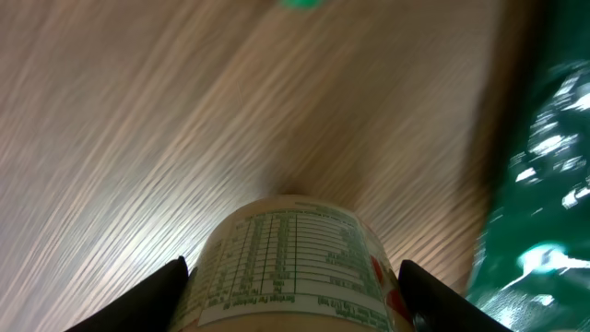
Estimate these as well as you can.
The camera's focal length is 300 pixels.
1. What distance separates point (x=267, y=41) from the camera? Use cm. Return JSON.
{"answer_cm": 12.2}
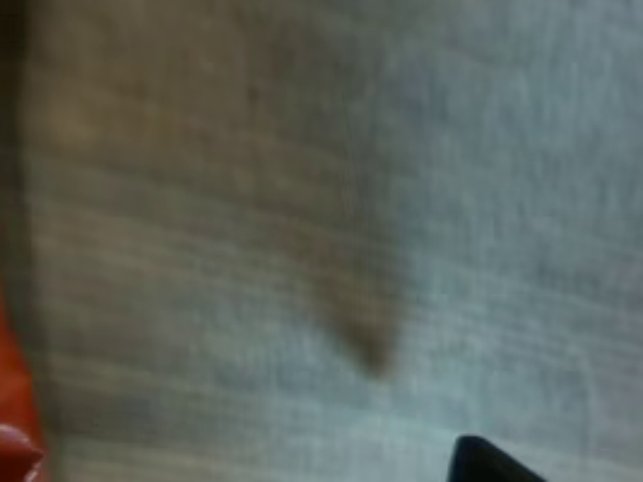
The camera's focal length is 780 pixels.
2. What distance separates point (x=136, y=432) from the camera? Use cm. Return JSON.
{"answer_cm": 10.2}
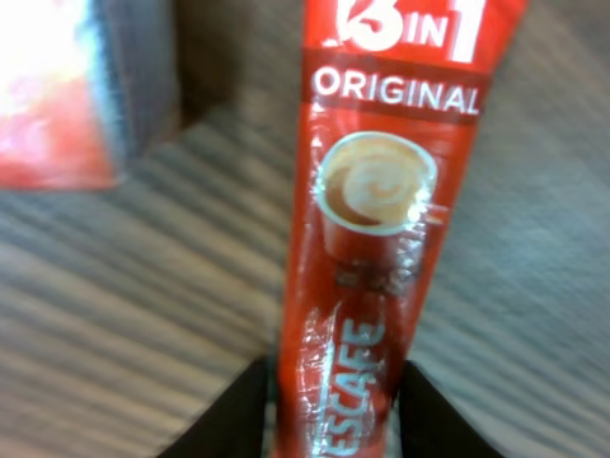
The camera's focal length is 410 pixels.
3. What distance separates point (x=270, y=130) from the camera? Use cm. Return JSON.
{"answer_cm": 7.2}
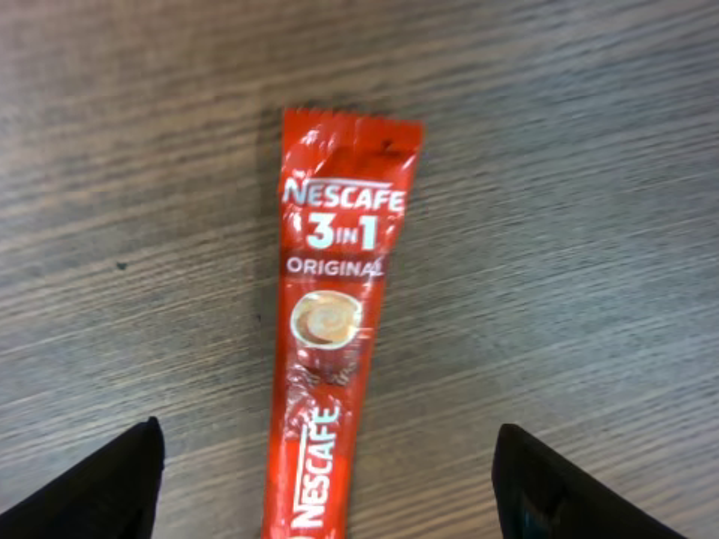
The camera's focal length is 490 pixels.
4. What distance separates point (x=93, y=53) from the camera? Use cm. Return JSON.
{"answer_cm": 10.2}
